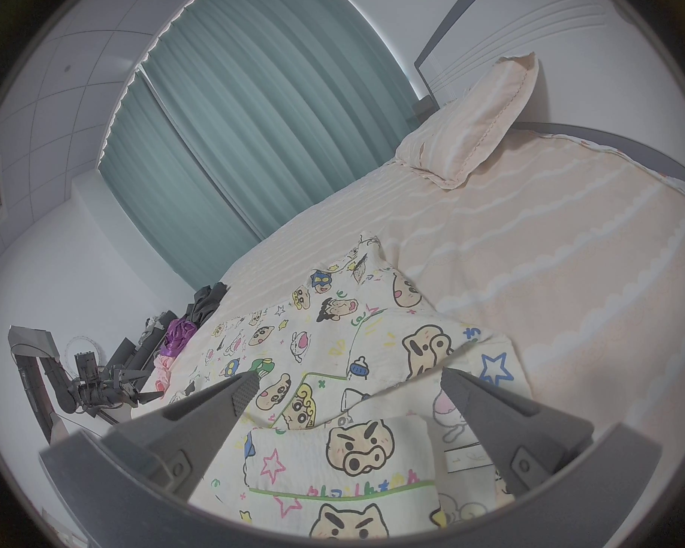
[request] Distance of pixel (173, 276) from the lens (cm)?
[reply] I'd say 214.4 centimeters.
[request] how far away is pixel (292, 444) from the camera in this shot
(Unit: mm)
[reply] It's about 120 millimeters away.
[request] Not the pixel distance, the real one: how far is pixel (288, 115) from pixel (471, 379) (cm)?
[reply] Roughly 172.4 centimeters.
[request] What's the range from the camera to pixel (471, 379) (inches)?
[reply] The depth is 2.6 inches.
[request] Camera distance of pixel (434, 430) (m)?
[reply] About 0.102 meters from the camera.
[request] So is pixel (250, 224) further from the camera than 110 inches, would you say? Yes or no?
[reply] no
